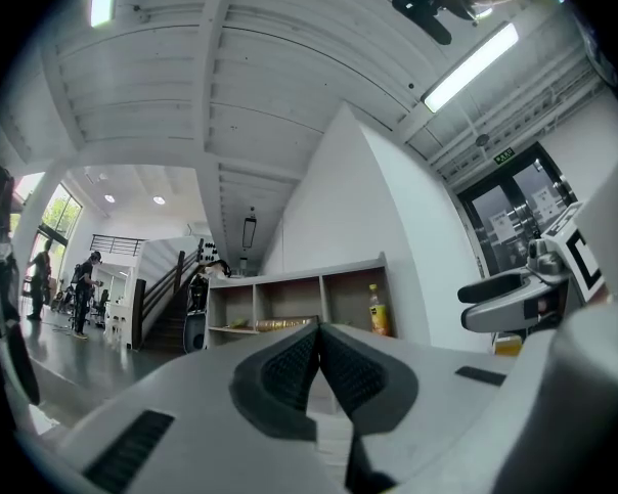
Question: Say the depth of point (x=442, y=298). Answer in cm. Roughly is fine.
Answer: It's 56 centimetres away.

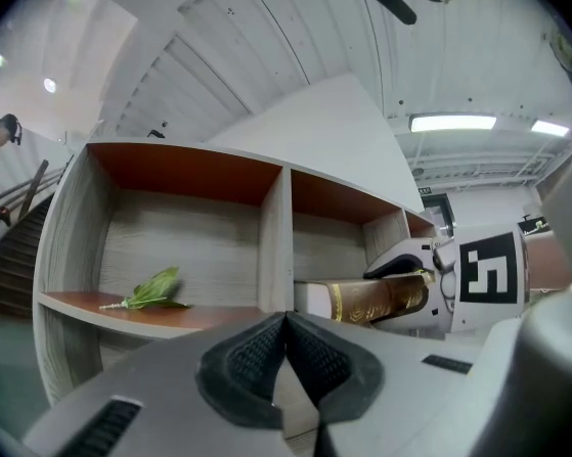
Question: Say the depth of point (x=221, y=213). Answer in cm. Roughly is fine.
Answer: It's 28 centimetres away.

